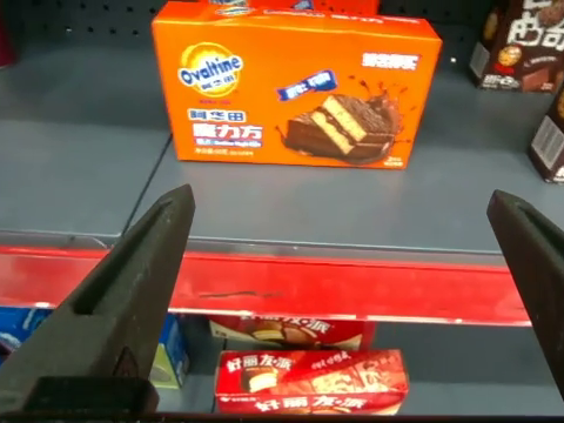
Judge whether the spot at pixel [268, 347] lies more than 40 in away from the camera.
No
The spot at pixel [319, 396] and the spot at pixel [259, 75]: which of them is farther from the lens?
spot at pixel [319, 396]
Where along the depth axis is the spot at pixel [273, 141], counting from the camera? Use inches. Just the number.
11.1
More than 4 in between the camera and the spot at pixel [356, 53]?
Yes
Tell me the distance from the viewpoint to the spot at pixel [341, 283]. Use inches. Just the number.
9.5
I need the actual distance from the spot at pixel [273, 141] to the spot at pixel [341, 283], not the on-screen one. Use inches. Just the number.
4.5
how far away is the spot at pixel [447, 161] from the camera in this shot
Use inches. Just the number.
11.9
